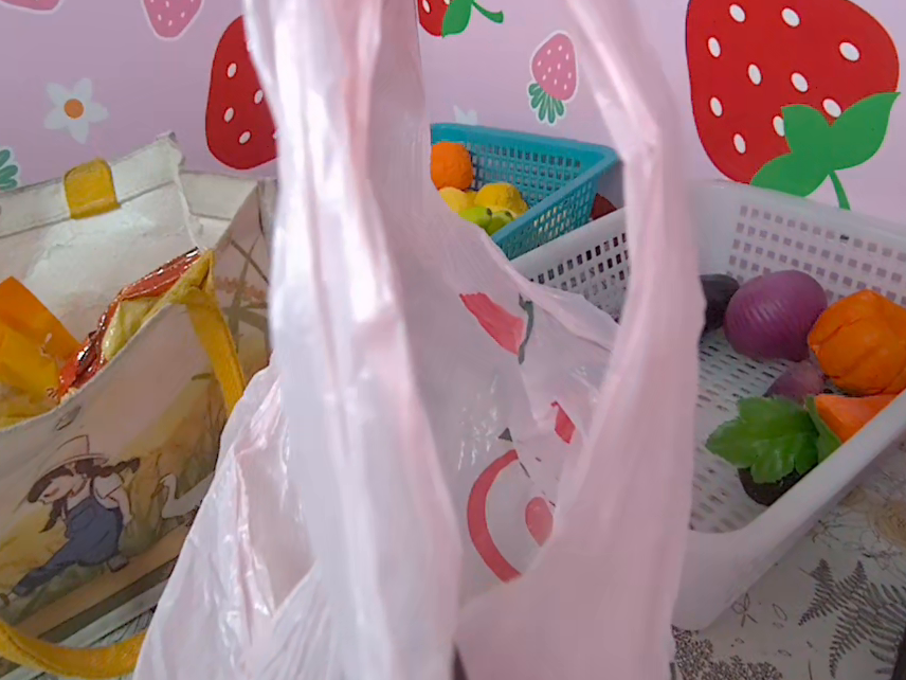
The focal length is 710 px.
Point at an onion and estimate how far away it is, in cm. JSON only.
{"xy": [774, 309], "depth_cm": 53.1}
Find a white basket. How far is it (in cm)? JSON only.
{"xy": [759, 230], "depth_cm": 60.4}
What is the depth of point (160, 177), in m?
0.505
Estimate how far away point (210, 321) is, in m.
0.371
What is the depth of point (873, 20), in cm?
50.6
